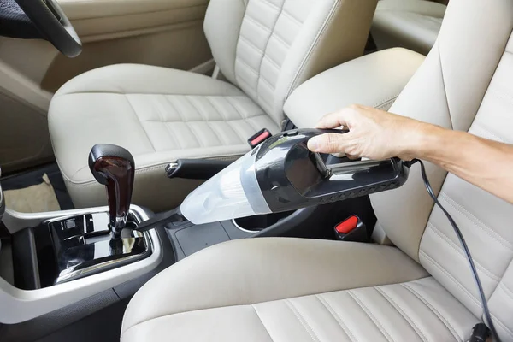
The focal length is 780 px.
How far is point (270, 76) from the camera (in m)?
1.573
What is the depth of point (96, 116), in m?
1.514
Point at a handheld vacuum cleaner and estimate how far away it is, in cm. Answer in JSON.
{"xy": [286, 180], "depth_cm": 111.4}
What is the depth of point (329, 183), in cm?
113.7
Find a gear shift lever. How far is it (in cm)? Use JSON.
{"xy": [114, 180], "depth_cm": 121.4}
